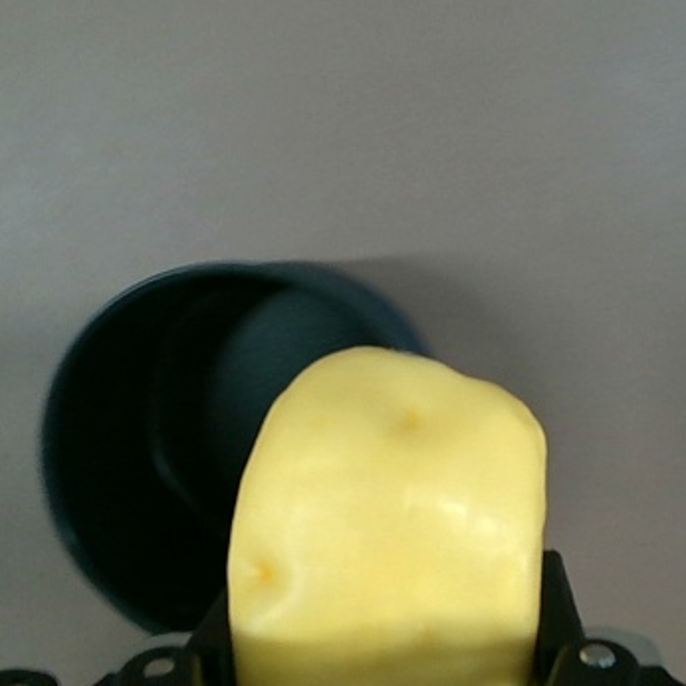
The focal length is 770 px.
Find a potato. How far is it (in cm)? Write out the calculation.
Pixel: (387, 575)
Endpoints: (227, 564), (540, 564)
Span in the image = 540 - 227 = 313 px
Real span ≈ 5.1 cm
Depth = focal length × real span / span in the image = 770 × 5.1 / 313 = 12.5 cm
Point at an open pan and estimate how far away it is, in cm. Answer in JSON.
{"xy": [179, 447], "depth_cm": 39.7}
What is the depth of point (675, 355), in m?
0.38
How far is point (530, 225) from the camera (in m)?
0.37
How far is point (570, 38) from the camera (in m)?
0.36
